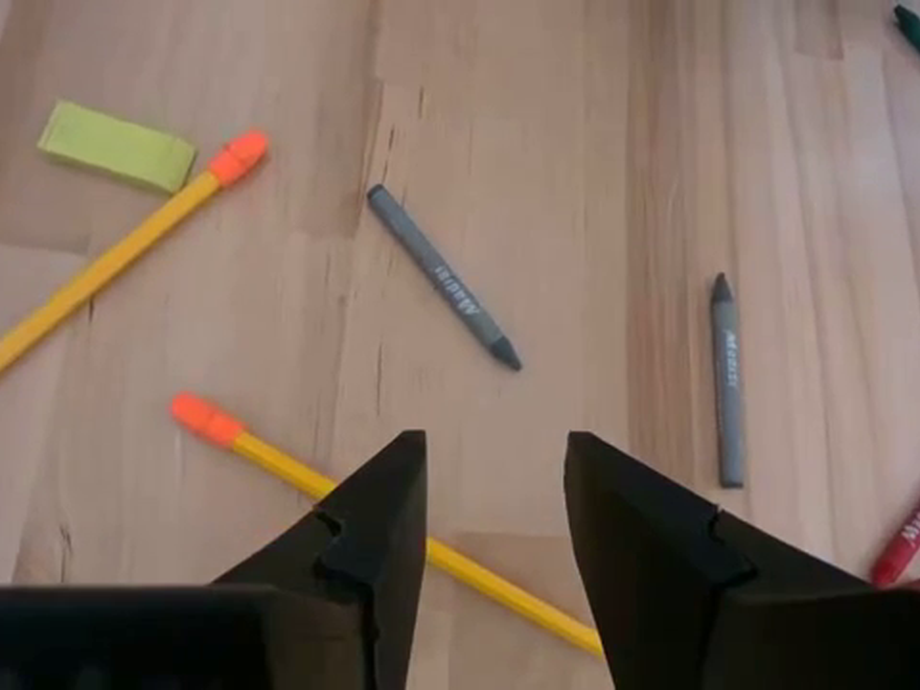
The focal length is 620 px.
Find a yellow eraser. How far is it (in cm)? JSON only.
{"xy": [117, 146], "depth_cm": 22.2}
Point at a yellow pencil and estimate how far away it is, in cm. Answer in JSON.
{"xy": [288, 468], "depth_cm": 20.6}
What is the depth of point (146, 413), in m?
0.207
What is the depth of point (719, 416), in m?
0.245
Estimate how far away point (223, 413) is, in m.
0.206
